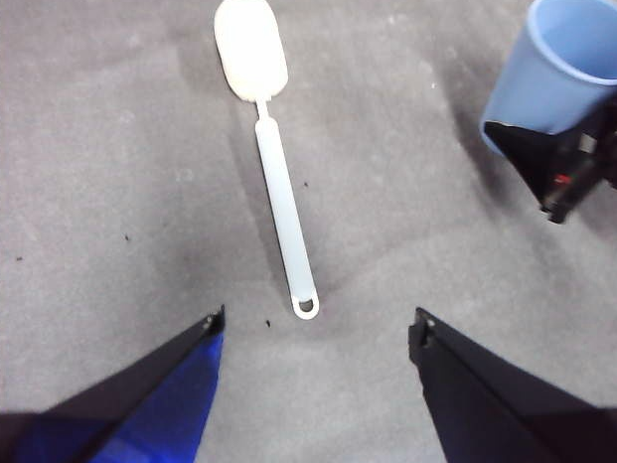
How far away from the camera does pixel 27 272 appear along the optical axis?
32.4 cm

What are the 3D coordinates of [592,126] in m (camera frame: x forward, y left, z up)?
(0.311, -0.197, 0.073)

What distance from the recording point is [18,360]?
301 mm

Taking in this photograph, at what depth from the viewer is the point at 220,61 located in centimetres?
42.5

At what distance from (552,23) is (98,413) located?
38.6 centimetres

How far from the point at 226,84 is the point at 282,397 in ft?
0.90

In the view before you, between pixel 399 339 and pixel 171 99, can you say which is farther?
pixel 171 99

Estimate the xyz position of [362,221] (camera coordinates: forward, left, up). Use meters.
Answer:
(0.375, -0.045, 0.009)

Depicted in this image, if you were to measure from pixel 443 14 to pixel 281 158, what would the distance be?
27.5cm

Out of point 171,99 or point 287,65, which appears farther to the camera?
point 287,65

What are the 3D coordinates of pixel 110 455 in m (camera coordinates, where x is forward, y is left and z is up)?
(0.074, 0.032, -0.036)

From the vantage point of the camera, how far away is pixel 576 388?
34.2 centimetres

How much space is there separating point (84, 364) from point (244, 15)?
0.29 meters

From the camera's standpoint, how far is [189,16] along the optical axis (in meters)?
0.44

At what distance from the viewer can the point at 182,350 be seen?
0.10 meters

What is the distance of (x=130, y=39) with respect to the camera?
0.42 meters

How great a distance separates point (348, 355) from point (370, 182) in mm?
150

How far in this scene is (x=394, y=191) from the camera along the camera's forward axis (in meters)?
0.39

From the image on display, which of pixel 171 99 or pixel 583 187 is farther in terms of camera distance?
pixel 171 99

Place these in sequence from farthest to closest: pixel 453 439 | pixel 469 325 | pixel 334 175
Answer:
pixel 334 175
pixel 469 325
pixel 453 439

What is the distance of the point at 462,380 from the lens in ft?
0.32

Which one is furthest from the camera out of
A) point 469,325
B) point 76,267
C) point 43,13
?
point 43,13

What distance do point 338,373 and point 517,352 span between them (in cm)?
14.2
